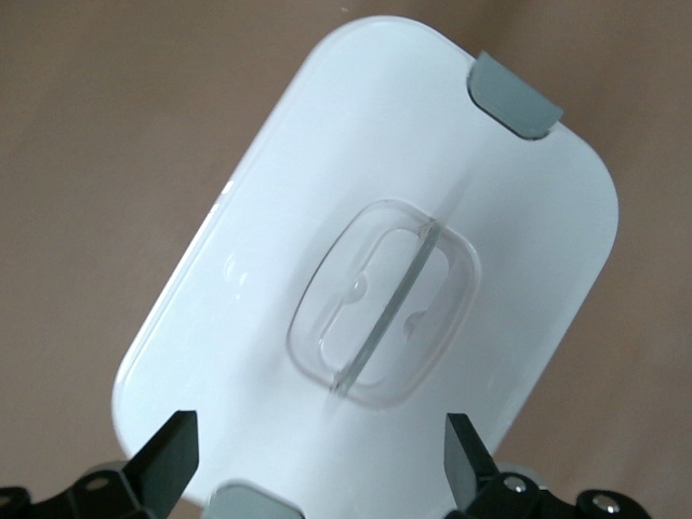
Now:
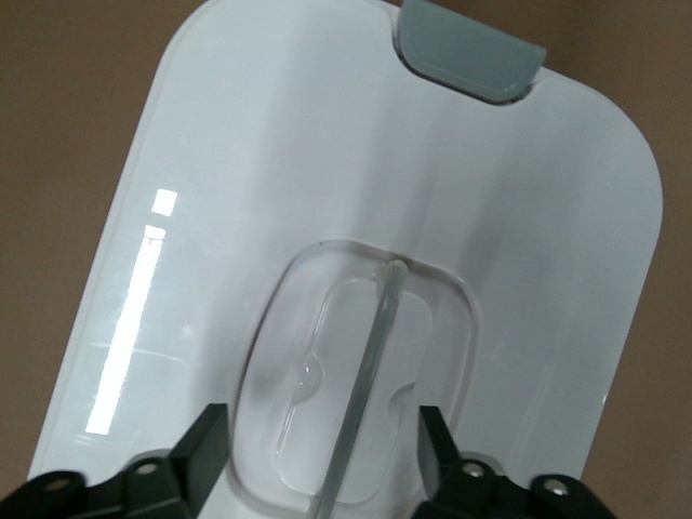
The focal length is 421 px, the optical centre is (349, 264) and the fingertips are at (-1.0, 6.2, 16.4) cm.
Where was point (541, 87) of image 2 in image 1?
[554, 134]
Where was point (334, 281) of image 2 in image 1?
[389, 228]
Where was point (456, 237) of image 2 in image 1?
[477, 220]
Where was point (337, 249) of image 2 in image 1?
[397, 207]
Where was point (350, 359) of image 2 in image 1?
[389, 284]
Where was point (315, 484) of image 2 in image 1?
[342, 365]
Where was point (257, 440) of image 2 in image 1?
[310, 325]
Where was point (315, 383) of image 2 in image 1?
[360, 294]
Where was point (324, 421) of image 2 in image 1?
[360, 321]
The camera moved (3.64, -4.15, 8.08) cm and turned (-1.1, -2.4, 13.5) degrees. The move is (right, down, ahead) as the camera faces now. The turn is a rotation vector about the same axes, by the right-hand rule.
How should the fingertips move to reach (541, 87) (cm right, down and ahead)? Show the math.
In image 1: (554, 134)
Lens distortion: small, but the point shifts too little to triangulate reliably
Depth: about 18.9 cm
Right of the camera: about 8.7 cm
Down from the camera: about -8.1 cm
From the fingertips = (right, down, depth) - fingertips = (8.7, -8.1, 18.9) - (-1.0, 6.2, 16.4) = (9.7, -14.3, 2.5) cm
Between the fingers? no
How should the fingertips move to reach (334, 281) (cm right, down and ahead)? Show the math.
In image 1: (389, 228)
Lens distortion: small
Corrected for the turn = (389, 228) rotated by (1.1, 2.4, -13.5) degrees = (396, 209)
Parallax in y = 209 - 281 = -72 px
Pixels from centre = 209 - 264 = -55 px
Depth = (focal length * move down - pixels from centre * move ahead) / parallax = (421 * (-4.15) - (-55) * 8.08) / (-72) = (-1747.15 - (-444.4)) / (-72) = -1302.75 / (-72) = 18.1 cm
Right of the camera = (x - centre x) * depth / focal length = (334 - 349) * 18.1 / 421 = -0.6 cm
Down from the camera = (y - centre y) * depth / focal length = (281 - 264) * 18.1 / 421 = 0.7 cm
From the fingertips = (right, down, depth) - fingertips = (-0.6, 0.7, 18.1) - (-1.0, 6.2, 16.4) = (0.4, -5.5, 1.7) cm
Between the fingers? no
